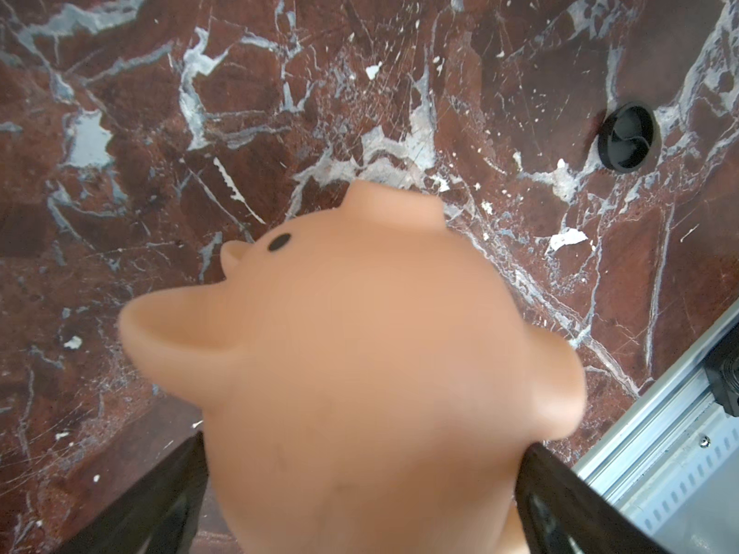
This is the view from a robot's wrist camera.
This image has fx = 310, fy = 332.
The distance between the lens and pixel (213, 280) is 140 mm.
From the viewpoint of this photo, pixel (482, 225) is 175 mm away.
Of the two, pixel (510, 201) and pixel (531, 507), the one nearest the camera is pixel (531, 507).
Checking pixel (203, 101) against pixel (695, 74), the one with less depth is pixel (203, 101).
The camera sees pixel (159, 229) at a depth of 129 mm.
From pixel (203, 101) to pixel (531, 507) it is 171 mm.
